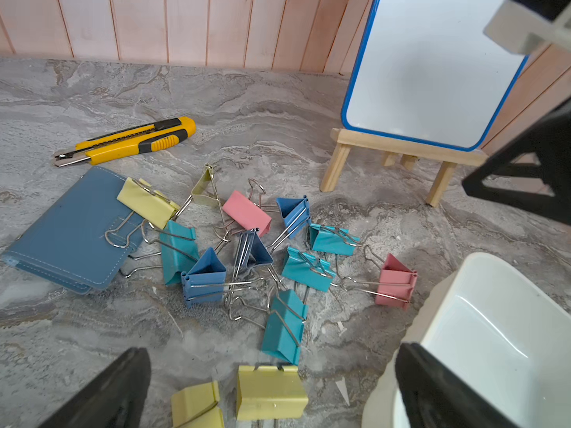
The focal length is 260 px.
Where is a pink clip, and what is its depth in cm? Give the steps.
Pixel: (239, 207)
Edge pixels: (228, 199), (268, 231)
Size in pixels = sqrt((268 - 228)**2 + (231 - 199)**2) = 51 px
Actual size ~ 5.2 cm
Depth = focal length * actual size / size in pixels = 260 * 5.2 / 51 = 26.5 cm
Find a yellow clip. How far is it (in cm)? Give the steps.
Pixel: (273, 397)
Edge pixels: (237, 393), (305, 393)
Size in pixels = 305 - 237 = 68 px
Actual size ~ 5.2 cm
Depth = focal length * actual size / size in pixels = 260 * 5.2 / 68 = 19.9 cm
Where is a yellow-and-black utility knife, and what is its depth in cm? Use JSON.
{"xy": [151, 137], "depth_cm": 30.7}
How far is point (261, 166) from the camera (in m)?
0.353
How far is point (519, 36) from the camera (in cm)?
16.3
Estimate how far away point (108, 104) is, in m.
0.344
